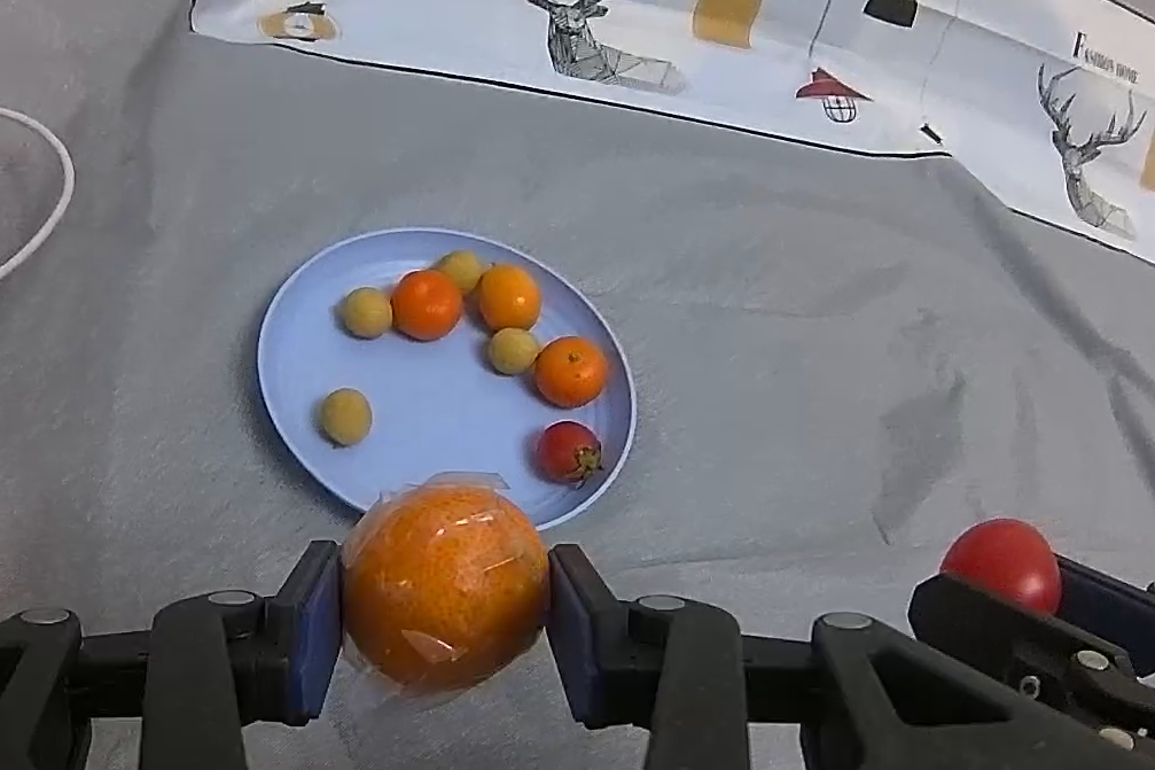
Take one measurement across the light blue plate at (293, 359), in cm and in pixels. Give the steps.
Actual size ≈ 19.6 cm
Opposite edges: (258, 353), (636, 395)
Size in pixels = √((636 − 258)² + (395 − 353)²) = 380 px
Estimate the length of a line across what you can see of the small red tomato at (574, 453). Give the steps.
Actual size ≈ 3.5 cm
Opposite edges: (531, 453), (602, 453)
Size in pixels = 602 − 531 = 71 px
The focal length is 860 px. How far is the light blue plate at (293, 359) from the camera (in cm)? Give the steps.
Depth = focal length × actual size ÷ size in pixels = 860 × 19.6 ÷ 380 = 44.4 cm
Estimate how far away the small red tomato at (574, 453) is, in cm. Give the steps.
Depth = focal length × actual size ÷ size in pixels = 860 × 3.5 ÷ 71 = 42.4 cm
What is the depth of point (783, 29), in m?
0.723
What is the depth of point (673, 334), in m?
0.508
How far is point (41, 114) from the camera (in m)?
0.346
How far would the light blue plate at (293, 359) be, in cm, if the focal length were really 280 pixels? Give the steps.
Depth = focal length × actual size ÷ size in pixels = 280 × 19.6 ÷ 380 = 14.4 cm
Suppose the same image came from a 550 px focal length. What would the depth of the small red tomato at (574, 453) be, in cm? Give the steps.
Depth = focal length × actual size ÷ size in pixels = 550 × 3.5 ÷ 71 = 27.1 cm
